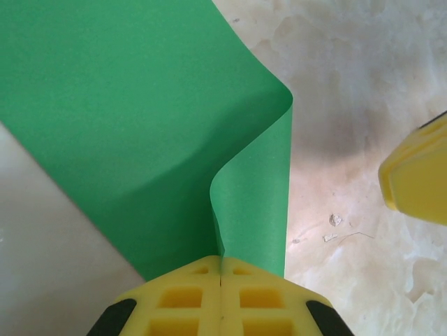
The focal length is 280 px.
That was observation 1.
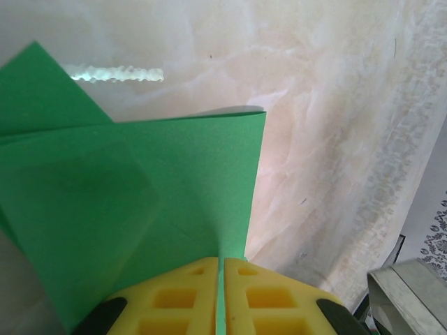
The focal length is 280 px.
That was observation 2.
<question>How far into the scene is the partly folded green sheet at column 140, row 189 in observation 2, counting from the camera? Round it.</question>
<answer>about 6cm</answer>
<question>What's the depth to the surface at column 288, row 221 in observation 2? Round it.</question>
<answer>about 13cm</answer>
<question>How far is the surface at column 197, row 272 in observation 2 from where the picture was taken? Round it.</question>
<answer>about 8cm</answer>
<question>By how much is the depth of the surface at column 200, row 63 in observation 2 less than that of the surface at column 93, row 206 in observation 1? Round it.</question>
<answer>3cm</answer>
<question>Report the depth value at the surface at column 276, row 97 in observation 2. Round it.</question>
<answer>about 9cm</answer>
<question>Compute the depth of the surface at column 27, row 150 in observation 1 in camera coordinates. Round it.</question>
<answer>about 8cm</answer>
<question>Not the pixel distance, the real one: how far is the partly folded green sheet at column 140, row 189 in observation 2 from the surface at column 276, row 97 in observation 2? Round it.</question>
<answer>about 5cm</answer>
